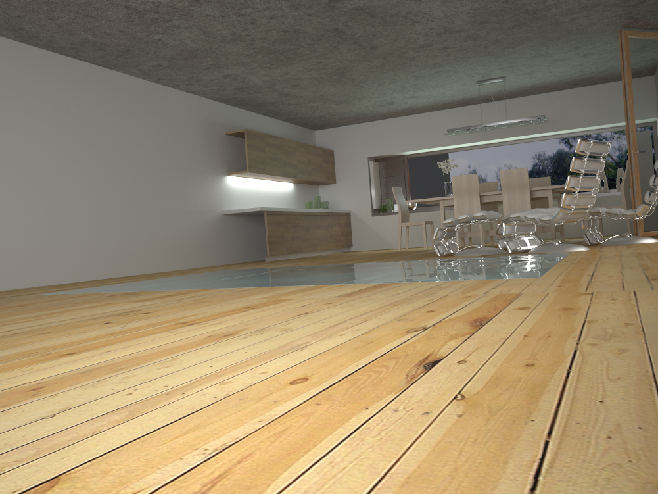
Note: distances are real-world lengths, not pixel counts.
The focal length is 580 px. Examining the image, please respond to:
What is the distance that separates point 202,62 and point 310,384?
20.9ft

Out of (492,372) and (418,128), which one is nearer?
(492,372)

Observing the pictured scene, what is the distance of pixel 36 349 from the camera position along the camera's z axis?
173 cm

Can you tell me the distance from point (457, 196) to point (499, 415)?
24.5 feet

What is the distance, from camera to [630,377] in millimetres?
965

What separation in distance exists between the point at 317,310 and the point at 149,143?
583 cm

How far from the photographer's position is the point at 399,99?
9.42 metres

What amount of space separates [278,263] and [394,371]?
6488mm

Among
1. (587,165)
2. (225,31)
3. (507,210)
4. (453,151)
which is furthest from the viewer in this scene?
(453,151)

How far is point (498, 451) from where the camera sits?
0.69 m

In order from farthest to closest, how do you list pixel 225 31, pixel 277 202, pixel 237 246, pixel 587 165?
pixel 277 202, pixel 237 246, pixel 225 31, pixel 587 165

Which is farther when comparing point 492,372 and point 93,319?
point 93,319

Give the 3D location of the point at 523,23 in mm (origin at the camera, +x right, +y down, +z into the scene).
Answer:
(2111, -2425, 6257)

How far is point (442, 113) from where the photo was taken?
34.4 feet

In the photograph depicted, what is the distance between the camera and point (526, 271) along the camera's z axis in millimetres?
3290

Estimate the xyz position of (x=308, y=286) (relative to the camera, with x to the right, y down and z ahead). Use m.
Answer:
(-0.12, 0.23, 3.38)

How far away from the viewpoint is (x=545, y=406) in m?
0.85

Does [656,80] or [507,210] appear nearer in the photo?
[656,80]

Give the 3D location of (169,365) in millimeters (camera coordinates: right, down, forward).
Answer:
(-367, 272, 1348)

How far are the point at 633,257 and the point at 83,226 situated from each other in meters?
5.33

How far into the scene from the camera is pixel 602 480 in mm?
595

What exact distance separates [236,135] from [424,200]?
10.1ft

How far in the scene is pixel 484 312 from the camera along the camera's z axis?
182cm
